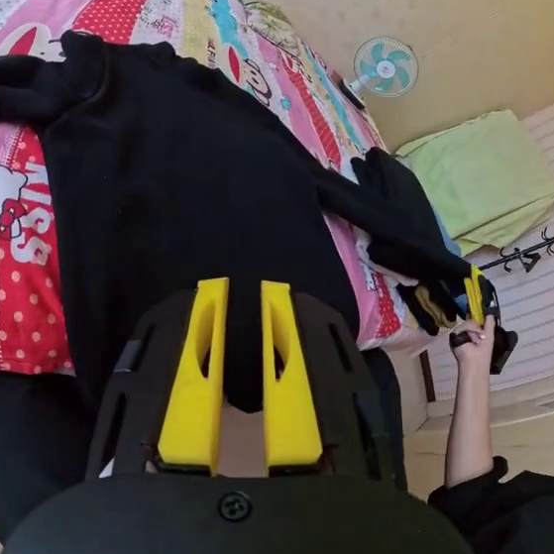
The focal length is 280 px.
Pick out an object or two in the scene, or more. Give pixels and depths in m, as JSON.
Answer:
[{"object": "wall fan", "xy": [383, 65], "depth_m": 1.268}, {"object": "black long sleeve", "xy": [184, 180], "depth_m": 0.309}]

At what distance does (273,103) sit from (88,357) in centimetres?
73.4

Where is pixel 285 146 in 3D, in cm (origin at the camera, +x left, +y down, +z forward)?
(-2.1, -25.5, 51.5)

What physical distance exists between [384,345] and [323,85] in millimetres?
1181

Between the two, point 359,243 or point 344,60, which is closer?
point 359,243

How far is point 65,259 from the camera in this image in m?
0.191

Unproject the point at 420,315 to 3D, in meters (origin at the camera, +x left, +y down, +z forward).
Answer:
(-0.456, 0.117, 0.821)

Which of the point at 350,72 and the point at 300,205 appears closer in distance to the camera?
the point at 300,205

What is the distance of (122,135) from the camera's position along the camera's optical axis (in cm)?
25.9

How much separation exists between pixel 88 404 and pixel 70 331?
0.088m

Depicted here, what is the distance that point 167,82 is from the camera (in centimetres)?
36.2

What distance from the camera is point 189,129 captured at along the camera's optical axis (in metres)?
0.349

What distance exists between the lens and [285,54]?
3.268 ft

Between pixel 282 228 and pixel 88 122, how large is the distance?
29.8 centimetres

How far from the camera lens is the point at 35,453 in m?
0.145

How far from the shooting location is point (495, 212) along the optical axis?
172.3 centimetres

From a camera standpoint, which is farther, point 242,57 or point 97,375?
point 242,57

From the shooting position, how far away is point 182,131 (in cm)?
33.8
